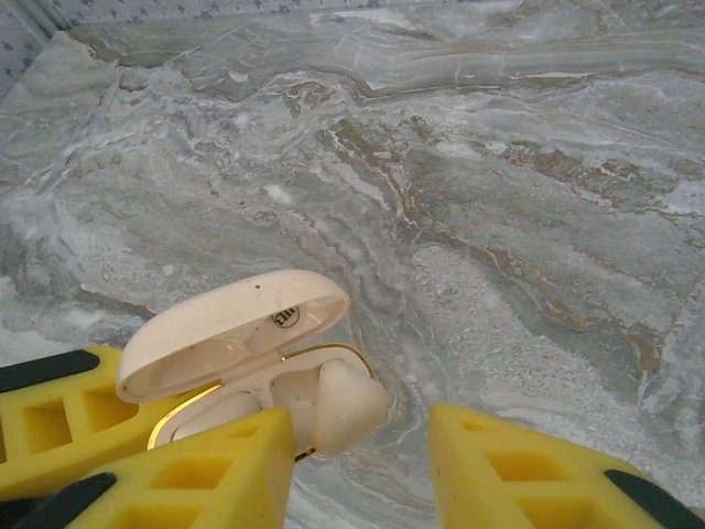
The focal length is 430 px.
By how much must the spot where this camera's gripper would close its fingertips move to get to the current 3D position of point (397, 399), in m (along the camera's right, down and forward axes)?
(0.027, 0.051, 0.184)

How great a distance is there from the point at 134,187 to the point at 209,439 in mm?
409

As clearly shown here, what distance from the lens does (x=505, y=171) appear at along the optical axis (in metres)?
0.339

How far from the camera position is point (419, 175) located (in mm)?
354

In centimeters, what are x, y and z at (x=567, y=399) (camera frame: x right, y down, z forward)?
(12.8, 8.0, 25.5)

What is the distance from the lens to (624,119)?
1.108ft

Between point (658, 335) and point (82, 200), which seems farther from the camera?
point (82, 200)

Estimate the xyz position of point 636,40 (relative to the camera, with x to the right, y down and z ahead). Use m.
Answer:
(0.247, -0.196, 0.372)

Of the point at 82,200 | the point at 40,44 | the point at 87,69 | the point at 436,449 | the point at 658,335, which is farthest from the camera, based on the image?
the point at 40,44

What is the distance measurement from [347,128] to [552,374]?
0.880 feet

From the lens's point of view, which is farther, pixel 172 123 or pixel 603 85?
pixel 172 123

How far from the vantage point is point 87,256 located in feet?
1.291

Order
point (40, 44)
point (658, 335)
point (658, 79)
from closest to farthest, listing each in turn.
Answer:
point (658, 335) → point (658, 79) → point (40, 44)

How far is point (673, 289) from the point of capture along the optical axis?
27.1 centimetres

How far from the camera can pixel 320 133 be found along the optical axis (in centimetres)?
40.1

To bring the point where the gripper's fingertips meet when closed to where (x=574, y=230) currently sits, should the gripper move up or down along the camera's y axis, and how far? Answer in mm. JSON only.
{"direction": "up", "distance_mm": 60}

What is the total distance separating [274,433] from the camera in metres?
0.081

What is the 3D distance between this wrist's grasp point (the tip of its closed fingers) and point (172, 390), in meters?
0.045

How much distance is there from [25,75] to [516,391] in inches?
27.68

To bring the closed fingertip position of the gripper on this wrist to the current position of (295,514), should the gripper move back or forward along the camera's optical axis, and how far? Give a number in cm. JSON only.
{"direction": "forward", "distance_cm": 16.5}

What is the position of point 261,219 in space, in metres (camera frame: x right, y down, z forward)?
(-0.079, -0.039, 0.369)

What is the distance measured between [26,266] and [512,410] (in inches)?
17.37

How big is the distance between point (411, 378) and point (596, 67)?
1.022ft

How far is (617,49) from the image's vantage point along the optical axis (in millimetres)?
373

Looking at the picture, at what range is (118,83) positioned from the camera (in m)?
0.514

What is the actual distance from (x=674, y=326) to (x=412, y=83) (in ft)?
0.957

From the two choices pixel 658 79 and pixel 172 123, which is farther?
pixel 172 123
